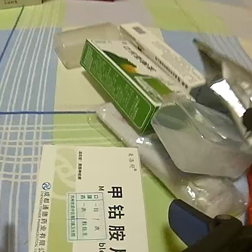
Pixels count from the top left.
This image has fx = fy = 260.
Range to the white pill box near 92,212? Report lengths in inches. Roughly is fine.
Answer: Approx. 6 inches.
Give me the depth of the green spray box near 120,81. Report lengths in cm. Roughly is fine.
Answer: Approx. 23 centimetres.
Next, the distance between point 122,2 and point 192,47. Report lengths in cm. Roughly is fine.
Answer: Approx. 16 centimetres.
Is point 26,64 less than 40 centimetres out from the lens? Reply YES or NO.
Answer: YES.
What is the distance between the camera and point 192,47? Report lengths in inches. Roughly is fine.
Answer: Approx. 14 inches.
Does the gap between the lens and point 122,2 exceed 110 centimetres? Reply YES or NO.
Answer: NO.
